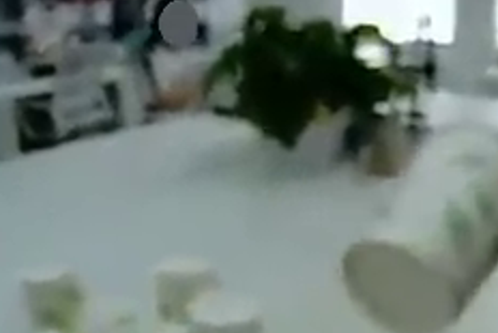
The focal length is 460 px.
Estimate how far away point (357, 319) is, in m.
0.418
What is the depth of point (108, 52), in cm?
285.8
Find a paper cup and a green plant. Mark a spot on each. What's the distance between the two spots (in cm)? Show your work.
Paper cup: at (460, 207), depth ≈ 17.0 cm
Green plant: at (288, 71), depth ≈ 73.7 cm
Difference across the image ≈ 19.1 cm
Depth difference = 73.7 − 17.0 = 56.7 cm
Distance = √(difference across the image² + depth difference²) = √(19.1² + 56.7²) = 59.8 cm
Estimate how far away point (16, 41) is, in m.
4.205
